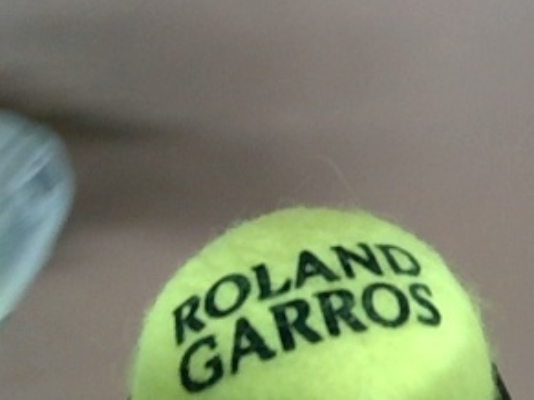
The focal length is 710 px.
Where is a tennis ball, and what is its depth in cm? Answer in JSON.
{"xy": [315, 384], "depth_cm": 10.6}
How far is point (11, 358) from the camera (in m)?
0.456
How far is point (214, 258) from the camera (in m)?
0.125
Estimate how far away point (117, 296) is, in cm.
43.3
